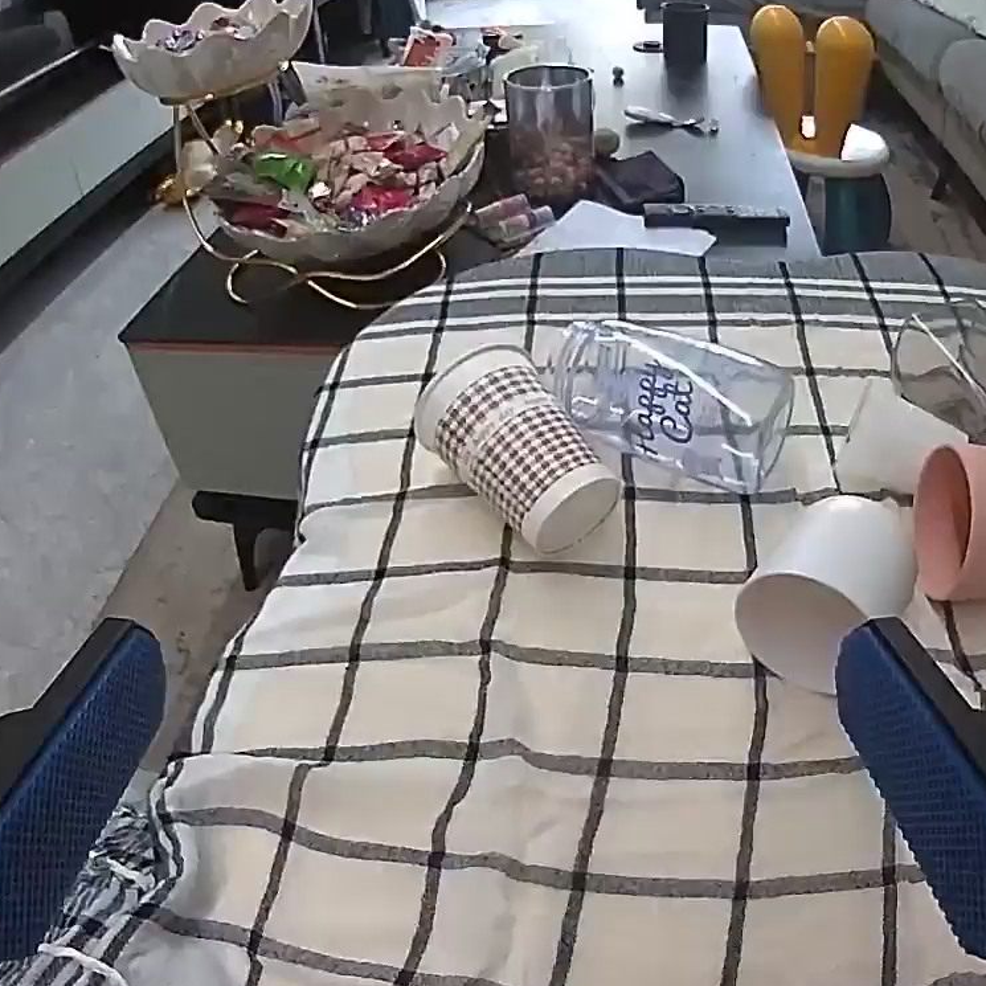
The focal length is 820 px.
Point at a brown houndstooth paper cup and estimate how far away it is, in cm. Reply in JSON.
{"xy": [518, 453], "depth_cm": 37.4}
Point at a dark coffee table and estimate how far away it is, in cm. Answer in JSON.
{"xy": [723, 119], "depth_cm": 110.6}
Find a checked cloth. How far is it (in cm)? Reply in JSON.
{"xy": [511, 768], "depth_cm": 30.2}
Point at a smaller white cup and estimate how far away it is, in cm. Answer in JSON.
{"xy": [895, 433], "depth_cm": 38.0}
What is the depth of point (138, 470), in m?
1.233
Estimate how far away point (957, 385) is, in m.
0.398
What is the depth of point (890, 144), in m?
1.996
